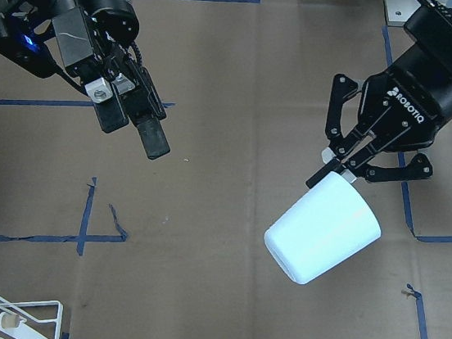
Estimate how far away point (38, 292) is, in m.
0.798
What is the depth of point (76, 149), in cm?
91.3
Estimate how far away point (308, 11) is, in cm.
108.7
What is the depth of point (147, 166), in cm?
90.7
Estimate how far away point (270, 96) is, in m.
0.981
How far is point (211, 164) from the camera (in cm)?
91.1
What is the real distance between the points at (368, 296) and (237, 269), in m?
0.193
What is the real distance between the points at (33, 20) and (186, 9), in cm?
54.7
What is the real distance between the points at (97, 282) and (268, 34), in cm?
52.3
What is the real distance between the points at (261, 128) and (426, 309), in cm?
38.5
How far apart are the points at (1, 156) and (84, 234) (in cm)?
20.0
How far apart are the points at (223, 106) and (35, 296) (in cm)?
40.6
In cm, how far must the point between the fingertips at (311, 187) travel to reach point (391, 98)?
10.9
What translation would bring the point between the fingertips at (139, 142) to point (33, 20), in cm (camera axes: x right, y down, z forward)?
-11.2, -11.7, 4.0
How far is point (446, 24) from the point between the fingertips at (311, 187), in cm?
18.7
